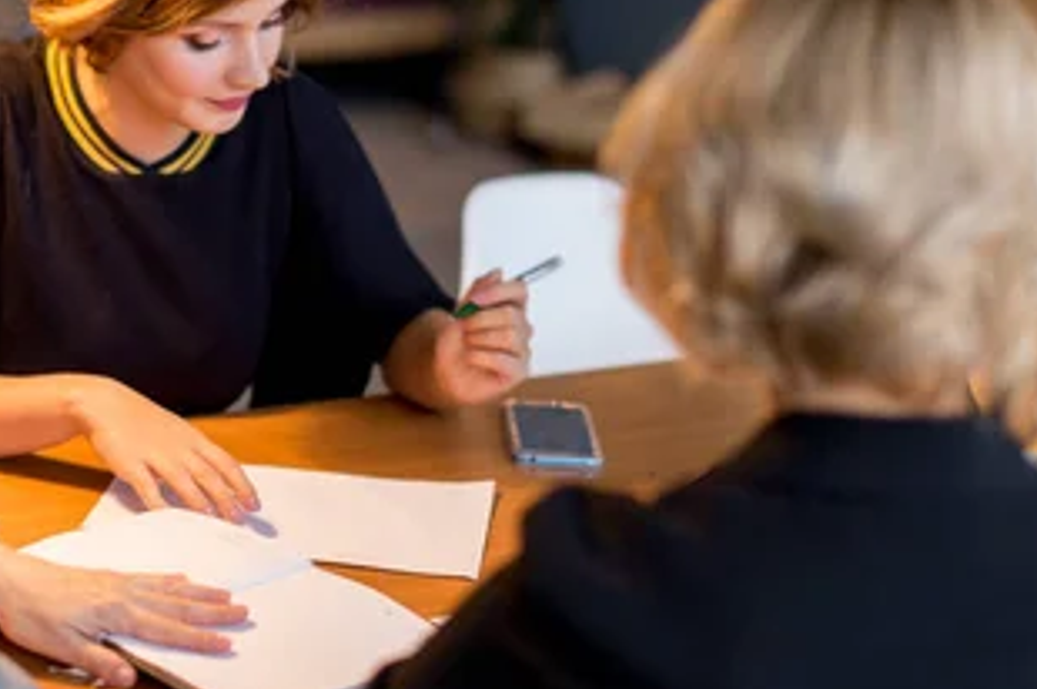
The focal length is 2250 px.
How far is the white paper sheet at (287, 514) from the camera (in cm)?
181.6
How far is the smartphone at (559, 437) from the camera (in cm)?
202.7
